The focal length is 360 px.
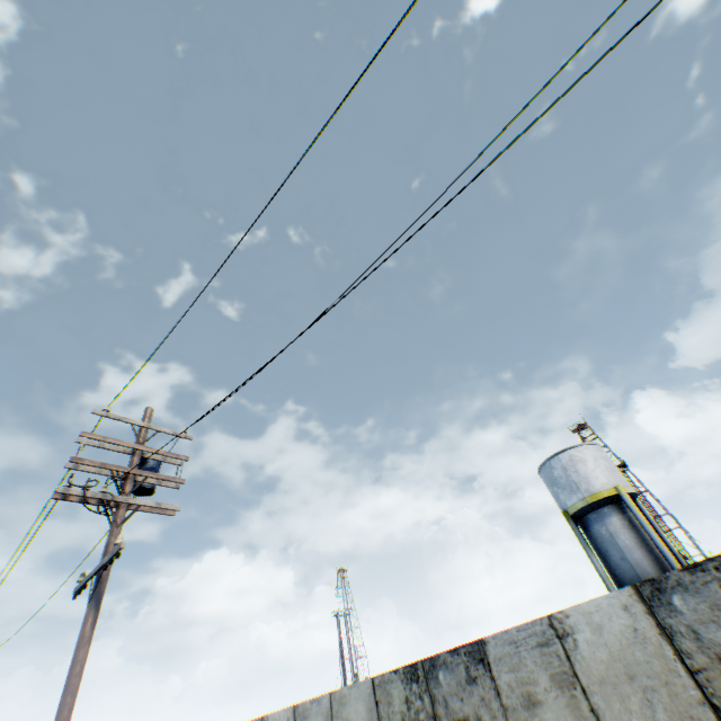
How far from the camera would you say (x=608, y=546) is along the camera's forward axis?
19078 millimetres

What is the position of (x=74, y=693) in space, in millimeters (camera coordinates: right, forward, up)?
(-4391, 5543, -5119)

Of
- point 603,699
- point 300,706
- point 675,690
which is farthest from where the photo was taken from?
point 300,706

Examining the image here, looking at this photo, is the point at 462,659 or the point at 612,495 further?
the point at 612,495

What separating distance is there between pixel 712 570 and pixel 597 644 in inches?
66.4

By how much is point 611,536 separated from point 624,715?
1870 centimetres

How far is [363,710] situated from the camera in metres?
6.59

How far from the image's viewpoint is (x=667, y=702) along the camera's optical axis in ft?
13.4

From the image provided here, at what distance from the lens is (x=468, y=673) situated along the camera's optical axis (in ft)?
18.5

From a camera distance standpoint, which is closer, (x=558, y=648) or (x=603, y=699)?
(x=603, y=699)

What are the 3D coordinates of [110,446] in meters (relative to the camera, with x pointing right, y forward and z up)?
(-5.77, 8.34, -1.99)

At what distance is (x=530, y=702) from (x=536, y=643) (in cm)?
70

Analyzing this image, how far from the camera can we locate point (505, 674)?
208 inches

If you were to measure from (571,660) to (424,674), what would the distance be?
251 cm

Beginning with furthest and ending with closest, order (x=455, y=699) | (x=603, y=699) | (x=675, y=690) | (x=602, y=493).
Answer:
1. (x=602, y=493)
2. (x=455, y=699)
3. (x=603, y=699)
4. (x=675, y=690)

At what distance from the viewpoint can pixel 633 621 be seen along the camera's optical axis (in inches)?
179

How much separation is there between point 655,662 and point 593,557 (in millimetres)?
18908

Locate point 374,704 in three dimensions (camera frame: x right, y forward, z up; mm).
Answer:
(253, 6480, -6187)

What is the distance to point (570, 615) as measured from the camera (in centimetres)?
502

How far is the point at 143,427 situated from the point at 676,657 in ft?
34.1

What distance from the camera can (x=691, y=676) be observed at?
4051mm

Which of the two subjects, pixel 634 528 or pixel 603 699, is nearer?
pixel 603 699

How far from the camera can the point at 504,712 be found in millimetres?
5113
